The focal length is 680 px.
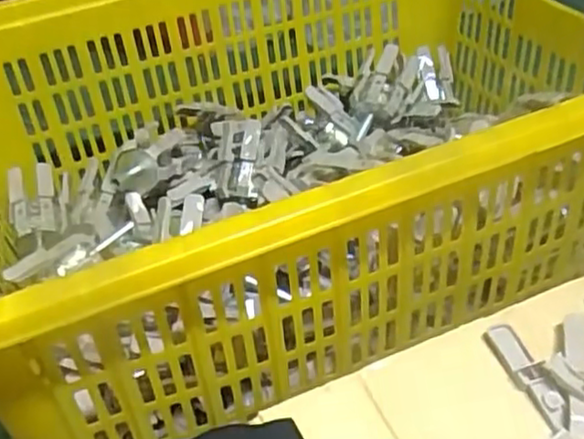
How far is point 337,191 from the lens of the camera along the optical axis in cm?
49.7

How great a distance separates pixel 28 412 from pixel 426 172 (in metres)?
0.36

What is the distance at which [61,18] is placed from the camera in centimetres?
84.7

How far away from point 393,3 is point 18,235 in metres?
0.70

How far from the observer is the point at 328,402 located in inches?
19.44

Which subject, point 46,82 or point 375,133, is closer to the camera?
point 46,82

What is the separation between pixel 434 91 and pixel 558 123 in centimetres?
54.0

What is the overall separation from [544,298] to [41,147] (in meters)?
0.69

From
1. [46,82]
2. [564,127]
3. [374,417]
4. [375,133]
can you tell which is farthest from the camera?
[375,133]

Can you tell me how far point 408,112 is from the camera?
0.99m

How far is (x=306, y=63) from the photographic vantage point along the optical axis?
1.05 m

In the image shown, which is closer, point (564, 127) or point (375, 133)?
point (564, 127)

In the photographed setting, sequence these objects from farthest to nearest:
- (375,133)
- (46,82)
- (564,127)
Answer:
(375,133)
(46,82)
(564,127)

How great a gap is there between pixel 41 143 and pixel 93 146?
74 millimetres

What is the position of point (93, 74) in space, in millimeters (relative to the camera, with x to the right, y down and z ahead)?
(-273, -200, 914)

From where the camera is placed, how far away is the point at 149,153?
0.87 meters

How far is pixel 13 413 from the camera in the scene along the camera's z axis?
21.78 inches

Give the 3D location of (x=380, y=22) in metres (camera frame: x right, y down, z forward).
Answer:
(0.152, -0.339, 1.144)

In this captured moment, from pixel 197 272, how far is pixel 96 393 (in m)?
0.16

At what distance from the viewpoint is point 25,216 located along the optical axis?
87.1cm

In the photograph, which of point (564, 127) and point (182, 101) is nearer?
point (564, 127)

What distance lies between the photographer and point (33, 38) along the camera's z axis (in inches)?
33.26

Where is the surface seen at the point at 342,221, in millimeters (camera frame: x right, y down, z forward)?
(37, 1, 503)
